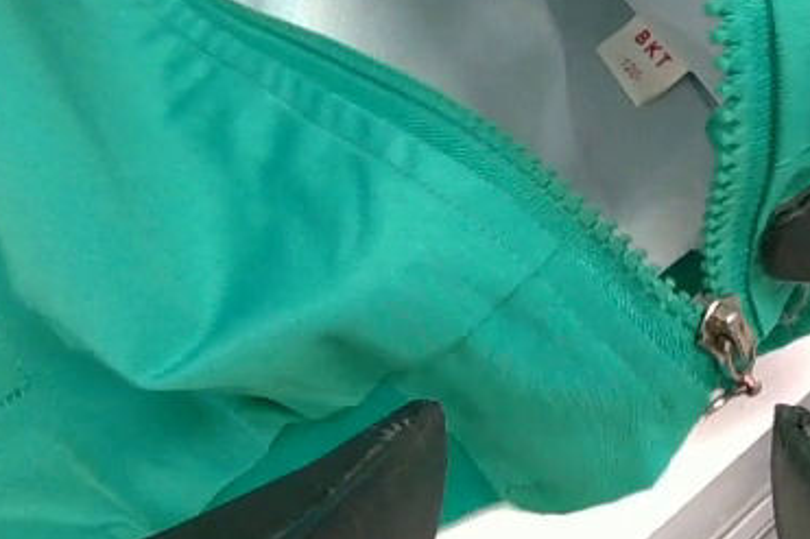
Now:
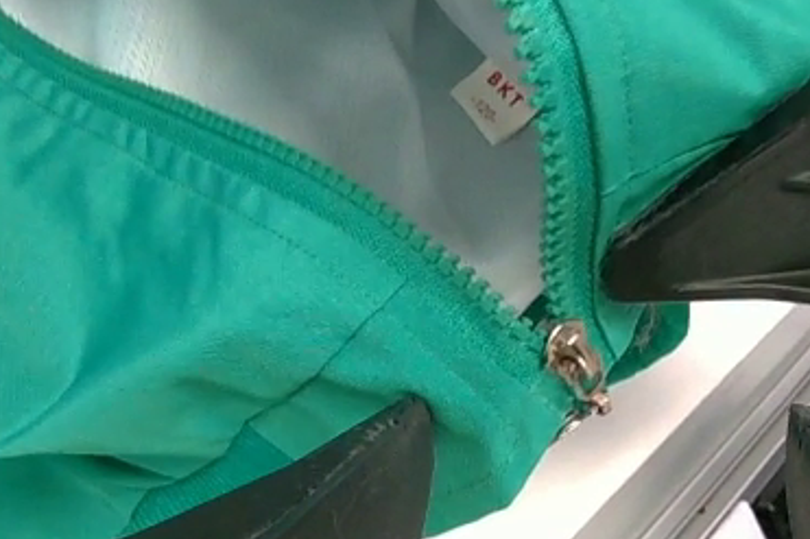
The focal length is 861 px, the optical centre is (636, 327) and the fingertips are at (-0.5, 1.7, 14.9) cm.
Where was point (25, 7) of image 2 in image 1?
out of view
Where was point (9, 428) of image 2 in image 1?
[161, 364]
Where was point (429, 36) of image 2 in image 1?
out of view
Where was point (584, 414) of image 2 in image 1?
[731, 394]
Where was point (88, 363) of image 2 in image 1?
[230, 305]
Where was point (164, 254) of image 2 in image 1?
[305, 197]
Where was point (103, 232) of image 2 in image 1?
[248, 172]
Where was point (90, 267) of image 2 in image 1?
[235, 207]
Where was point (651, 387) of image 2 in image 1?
[774, 366]
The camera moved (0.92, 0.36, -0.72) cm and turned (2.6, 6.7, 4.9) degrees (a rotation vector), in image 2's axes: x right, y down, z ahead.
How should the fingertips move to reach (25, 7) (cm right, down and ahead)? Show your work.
Same point in image 1: out of view, so can't triangulate
Estimated depth ≈ 22.2 cm
Right of the camera ≈ -16.0 cm
Down from the camera ≈ -8.4 cm
From the fingertips = (right, down, depth) - fingertips = (-16.0, -8.4, 22.2) - (-0.5, 1.7, 14.9) = (-15.5, -10.1, 7.3) cm
Between the fingers? no
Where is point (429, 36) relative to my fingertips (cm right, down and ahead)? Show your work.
Same point in image 1: out of view, so can't triangulate
Estimated depth ≈ 28.4 cm
Right of the camera = (x - centre x) * depth / focal length = (429 - 636) * 28.4 / 861 = -6.8 cm
Down from the camera = (y - centre y) * depth / focal length = (36 - 327) * 28.4 / 861 = -9.6 cm
From the fingertips = (right, down, depth) - fingertips = (-6.8, -9.6, 28.4) - (-0.5, 1.7, 14.9) = (-6.3, -11.3, 13.5) cm
Between the fingers? no
